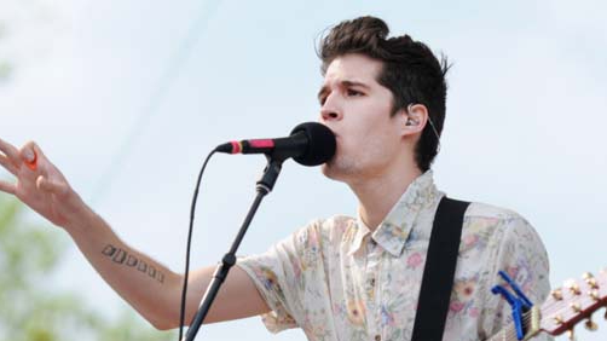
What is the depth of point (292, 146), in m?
6.707
